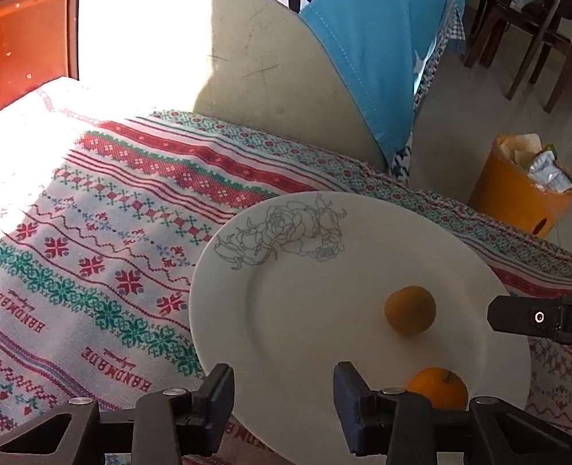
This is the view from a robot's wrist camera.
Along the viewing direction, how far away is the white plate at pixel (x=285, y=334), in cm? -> 22.0 cm
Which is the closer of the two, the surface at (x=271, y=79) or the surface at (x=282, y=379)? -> The surface at (x=282, y=379)
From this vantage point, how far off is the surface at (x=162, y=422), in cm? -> 8.4 cm
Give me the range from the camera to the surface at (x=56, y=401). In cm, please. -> 16.3 cm
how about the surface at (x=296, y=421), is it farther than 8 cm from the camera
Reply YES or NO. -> YES
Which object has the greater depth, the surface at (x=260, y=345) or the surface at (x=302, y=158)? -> The surface at (x=302, y=158)
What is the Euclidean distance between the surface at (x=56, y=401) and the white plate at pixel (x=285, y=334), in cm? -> 12.1 cm
